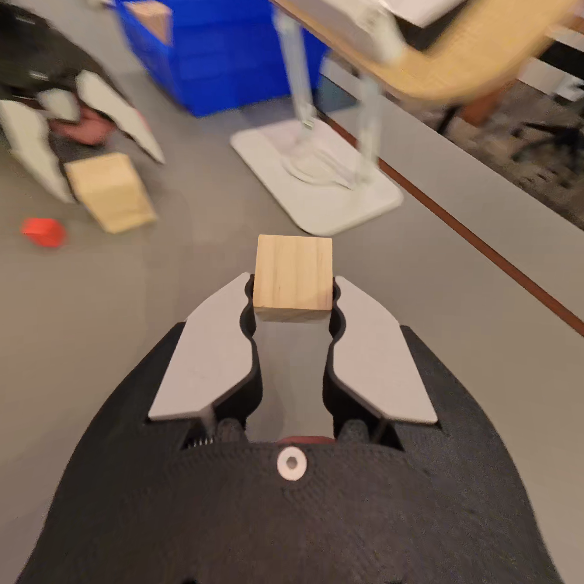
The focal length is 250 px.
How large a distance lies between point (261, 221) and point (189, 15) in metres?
0.257

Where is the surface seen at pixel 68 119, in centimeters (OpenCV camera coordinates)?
(-24.7, -19.2, 27.2)

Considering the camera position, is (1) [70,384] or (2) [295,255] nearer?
(2) [295,255]

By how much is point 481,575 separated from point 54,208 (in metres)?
0.408

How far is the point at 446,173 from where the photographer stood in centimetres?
38.8

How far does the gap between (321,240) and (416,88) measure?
0.418 ft

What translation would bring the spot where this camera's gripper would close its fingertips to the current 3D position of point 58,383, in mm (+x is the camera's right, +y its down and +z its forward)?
(-187, 81, 51)

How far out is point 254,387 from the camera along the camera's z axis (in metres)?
0.075

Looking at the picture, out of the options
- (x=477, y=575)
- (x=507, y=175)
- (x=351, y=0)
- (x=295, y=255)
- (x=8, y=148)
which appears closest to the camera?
(x=477, y=575)

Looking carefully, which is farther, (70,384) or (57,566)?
(70,384)

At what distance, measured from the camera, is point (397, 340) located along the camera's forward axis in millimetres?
86

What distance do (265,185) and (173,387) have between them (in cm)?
31.3

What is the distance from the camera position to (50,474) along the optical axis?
17.0 cm

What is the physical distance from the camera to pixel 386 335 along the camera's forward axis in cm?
8.8

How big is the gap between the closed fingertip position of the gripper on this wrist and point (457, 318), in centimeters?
21.6

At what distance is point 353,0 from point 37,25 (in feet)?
0.941

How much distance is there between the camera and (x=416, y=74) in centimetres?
15.8

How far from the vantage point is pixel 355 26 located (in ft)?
0.530

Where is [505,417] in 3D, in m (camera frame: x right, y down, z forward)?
(0.190, 0.112, 0.218)

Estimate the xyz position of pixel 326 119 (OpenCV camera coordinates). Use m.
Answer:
(0.062, -0.305, 0.433)

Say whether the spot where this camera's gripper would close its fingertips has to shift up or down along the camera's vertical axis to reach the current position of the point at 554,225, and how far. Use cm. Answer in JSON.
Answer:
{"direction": "up", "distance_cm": 8.8}

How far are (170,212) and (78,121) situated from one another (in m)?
0.142

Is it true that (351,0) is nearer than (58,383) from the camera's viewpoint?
Yes

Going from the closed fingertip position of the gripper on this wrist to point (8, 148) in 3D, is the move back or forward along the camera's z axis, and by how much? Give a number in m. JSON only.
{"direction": "forward", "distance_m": 0.171}

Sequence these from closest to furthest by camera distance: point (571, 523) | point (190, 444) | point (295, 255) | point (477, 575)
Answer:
point (477, 575), point (190, 444), point (295, 255), point (571, 523)

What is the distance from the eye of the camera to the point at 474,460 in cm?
5.5

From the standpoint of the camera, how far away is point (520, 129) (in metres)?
2.054
